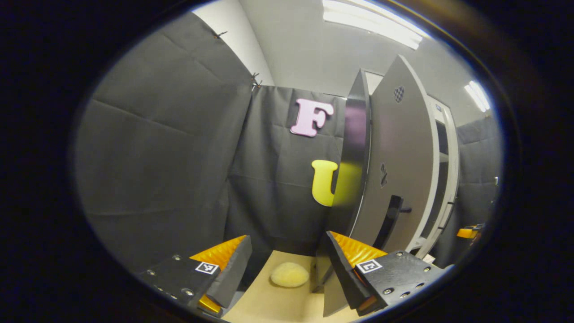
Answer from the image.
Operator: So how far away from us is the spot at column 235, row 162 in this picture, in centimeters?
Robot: 89.3
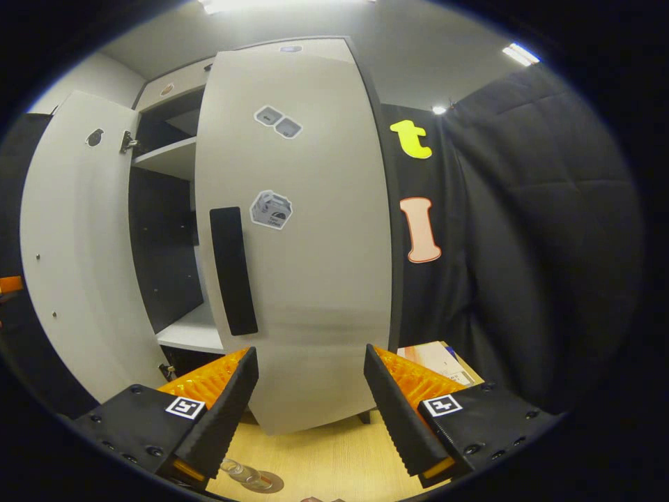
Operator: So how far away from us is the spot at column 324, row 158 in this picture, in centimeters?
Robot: 29.3
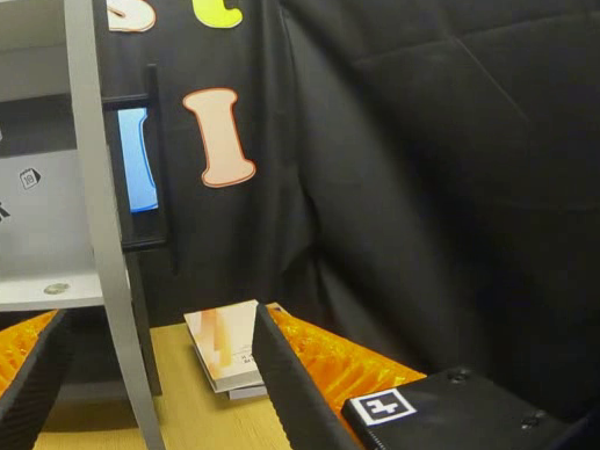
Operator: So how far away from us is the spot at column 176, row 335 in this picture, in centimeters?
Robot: 90.8
